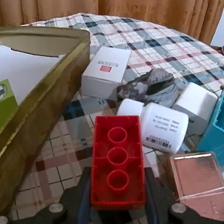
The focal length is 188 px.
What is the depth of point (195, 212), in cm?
7.3
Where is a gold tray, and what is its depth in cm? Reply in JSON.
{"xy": [50, 88], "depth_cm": 13.7}
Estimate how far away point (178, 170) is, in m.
0.131
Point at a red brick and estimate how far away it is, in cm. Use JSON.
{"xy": [117, 158], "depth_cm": 11.8}
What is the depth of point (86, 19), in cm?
33.7
